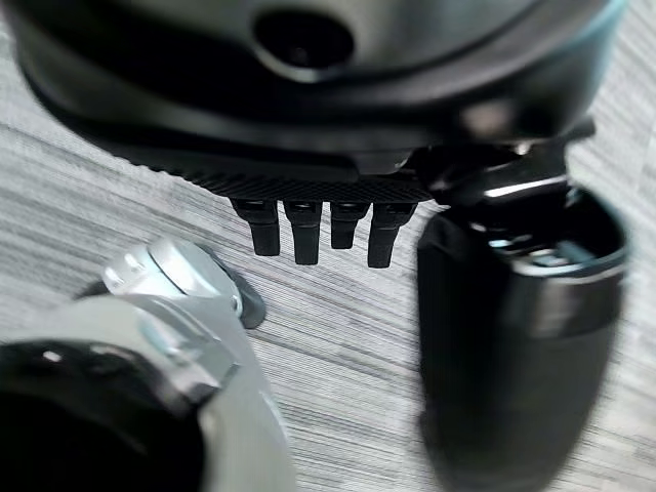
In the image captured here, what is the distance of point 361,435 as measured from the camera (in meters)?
0.616

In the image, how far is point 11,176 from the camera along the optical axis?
0.454m

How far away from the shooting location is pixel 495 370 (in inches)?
3.90

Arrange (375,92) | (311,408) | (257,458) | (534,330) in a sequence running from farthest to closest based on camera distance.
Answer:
1. (311,408)
2. (257,458)
3. (534,330)
4. (375,92)

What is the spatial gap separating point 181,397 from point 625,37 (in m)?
1.092

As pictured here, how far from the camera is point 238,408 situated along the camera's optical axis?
17.9 cm

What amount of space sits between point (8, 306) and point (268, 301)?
37.8 cm

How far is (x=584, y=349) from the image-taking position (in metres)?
0.094

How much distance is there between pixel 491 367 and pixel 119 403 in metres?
0.145

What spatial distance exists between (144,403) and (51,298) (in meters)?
0.490

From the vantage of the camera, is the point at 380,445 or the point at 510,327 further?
the point at 380,445

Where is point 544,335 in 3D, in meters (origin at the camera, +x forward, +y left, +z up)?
(0.088, -0.057, -0.022)

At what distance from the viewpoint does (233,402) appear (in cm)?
17.8

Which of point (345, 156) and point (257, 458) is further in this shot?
point (257, 458)

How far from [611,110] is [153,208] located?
98.0cm

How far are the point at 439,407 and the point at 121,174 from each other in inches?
21.81

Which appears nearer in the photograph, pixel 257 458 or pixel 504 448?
pixel 504 448

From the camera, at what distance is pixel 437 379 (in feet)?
0.400

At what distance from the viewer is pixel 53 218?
0.468 m

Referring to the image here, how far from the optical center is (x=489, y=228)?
69 millimetres

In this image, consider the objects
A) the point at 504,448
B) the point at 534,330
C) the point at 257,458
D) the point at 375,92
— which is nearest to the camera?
the point at 375,92

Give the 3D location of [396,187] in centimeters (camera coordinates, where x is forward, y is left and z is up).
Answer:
(7.8, -1.3, 1.8)

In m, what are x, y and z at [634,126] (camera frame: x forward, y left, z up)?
(0.731, -0.696, 0.314)
